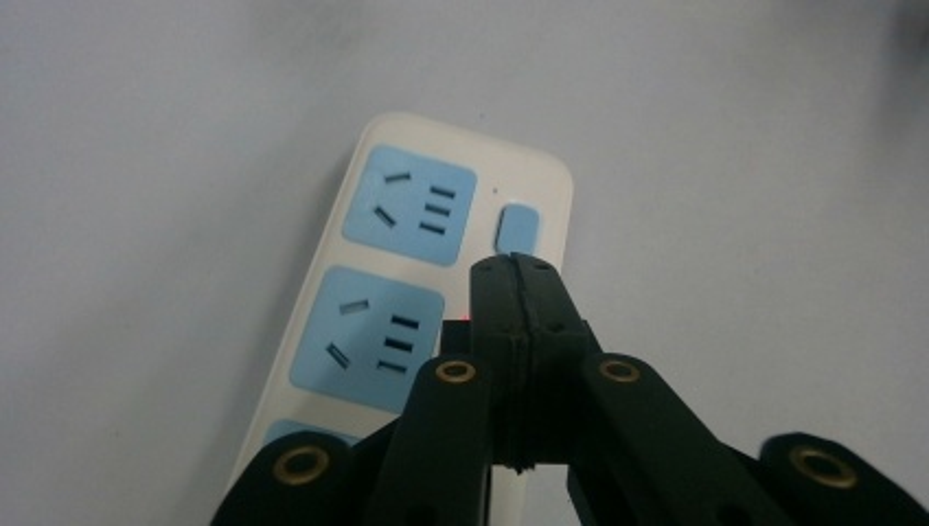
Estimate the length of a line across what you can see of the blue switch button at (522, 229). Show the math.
Real size ≈ 1.2 cm
Edges: (498, 229), (537, 229)
Size in pixels = 537 - 498 = 39 px
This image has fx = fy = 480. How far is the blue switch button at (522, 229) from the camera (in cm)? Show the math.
Depth = focal length * real size / size in pixels = 480 * 1.2 / 39 = 14.8 cm
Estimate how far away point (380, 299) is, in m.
0.13
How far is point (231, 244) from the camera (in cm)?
16.1
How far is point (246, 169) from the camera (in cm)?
17.2
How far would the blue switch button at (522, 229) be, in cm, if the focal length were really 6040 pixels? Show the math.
Depth = focal length * real size / size in pixels = 6040 * 1.2 / 39 = 185.8 cm
